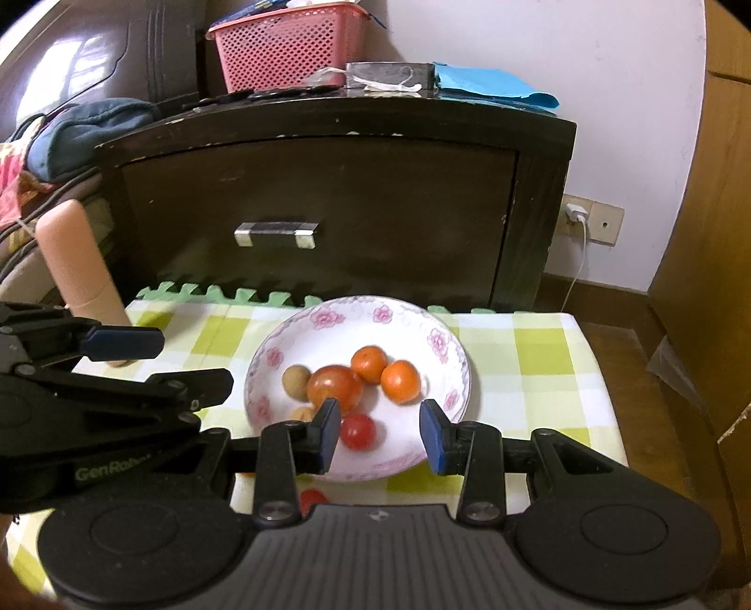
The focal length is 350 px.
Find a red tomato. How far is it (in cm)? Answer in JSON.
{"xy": [358, 433], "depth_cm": 24.3}
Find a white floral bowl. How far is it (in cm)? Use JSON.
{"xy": [322, 335], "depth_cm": 33.2}
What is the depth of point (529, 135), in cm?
23.9
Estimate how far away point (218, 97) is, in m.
0.41
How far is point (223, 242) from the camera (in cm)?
37.2
